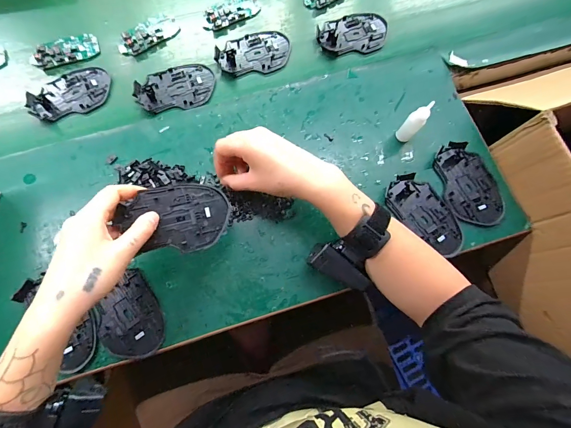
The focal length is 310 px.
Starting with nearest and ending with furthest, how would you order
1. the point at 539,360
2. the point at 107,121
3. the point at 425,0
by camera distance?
the point at 539,360
the point at 107,121
the point at 425,0

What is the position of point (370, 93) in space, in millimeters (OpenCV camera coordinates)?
(124, -178, 465)

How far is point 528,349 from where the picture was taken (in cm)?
28.4

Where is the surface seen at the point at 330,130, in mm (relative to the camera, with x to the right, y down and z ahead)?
(61, -118, 441)

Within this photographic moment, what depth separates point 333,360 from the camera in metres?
0.446

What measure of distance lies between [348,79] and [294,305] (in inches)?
13.13

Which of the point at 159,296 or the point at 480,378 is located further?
the point at 159,296

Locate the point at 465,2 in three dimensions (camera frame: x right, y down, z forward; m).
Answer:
(0.298, -0.353, 0.539)

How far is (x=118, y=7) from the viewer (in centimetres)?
47.4

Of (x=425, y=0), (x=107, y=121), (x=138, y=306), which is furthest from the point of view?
(x=425, y=0)

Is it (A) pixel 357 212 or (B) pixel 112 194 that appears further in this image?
(A) pixel 357 212

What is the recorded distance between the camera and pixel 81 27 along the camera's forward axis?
0.461m

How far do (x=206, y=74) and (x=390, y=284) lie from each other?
1.273 ft

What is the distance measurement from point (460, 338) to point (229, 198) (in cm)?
29.1

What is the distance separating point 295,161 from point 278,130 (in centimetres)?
11.7

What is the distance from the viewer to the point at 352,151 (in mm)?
438

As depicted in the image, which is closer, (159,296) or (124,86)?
(159,296)

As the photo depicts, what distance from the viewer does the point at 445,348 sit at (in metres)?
0.320

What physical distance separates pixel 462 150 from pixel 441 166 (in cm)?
3.6

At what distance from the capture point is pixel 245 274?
0.380 metres

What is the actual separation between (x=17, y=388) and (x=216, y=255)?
8.44 inches

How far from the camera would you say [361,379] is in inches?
16.59

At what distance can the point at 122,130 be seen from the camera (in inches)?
16.37
